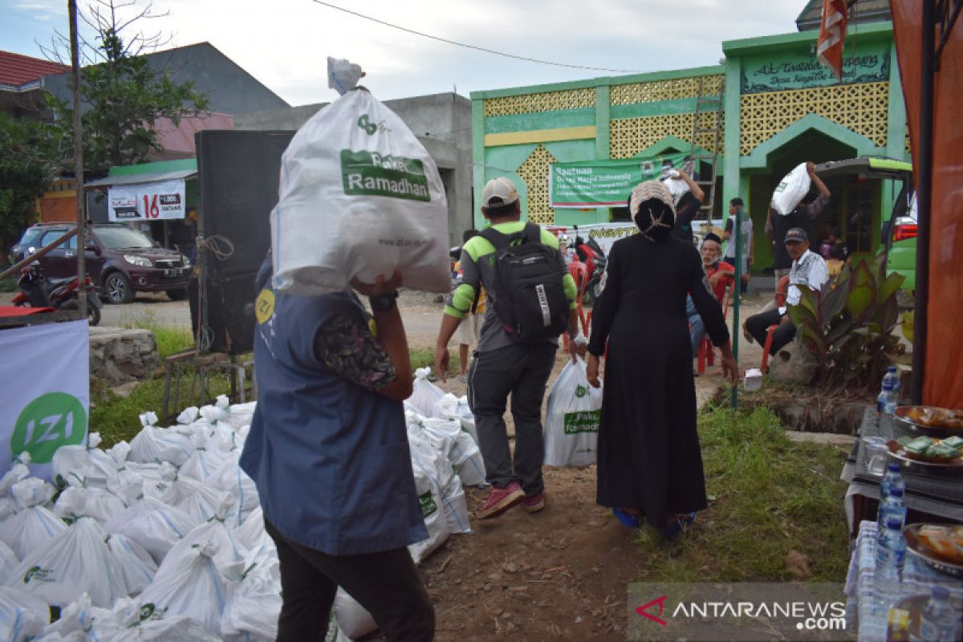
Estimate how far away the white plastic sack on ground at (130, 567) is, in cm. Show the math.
Edges: (110, 533), (137, 594)
Real size ≈ 26.4 cm
Size in the image = √((137 - 110)² + (594 - 533)²) = 67 px
Focal length ≈ 740 px
Distance from the camera = focal length × real size / size in the image = 740 × 26.4 / 67 = 291.6 cm
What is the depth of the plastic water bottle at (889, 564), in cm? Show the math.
Edges: (891, 514), (885, 614)
Real size ≈ 26.0 cm
Size in the image = √((891 - 885)² + (614 - 514)²) = 100 px
Distance from the camera = focal length × real size / size in the image = 740 × 26.0 / 100 = 192.4 cm
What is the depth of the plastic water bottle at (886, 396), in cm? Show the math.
Edges: (891, 372), (885, 414)
Real size ≈ 19.1 cm
Size in the image = √((891 - 885)² + (414 - 372)²) = 42 px
Distance from the camera = focal length × real size / size in the image = 740 × 19.1 / 42 = 336.5 cm
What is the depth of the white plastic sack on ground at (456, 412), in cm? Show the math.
Edges: (435, 403), (476, 431)
Real size ≈ 30.4 cm
Size in the image = √((476 - 435)² + (431 - 403)²) = 50 px
Distance from the camera = focal length × real size / size in the image = 740 × 30.4 / 50 = 449.9 cm
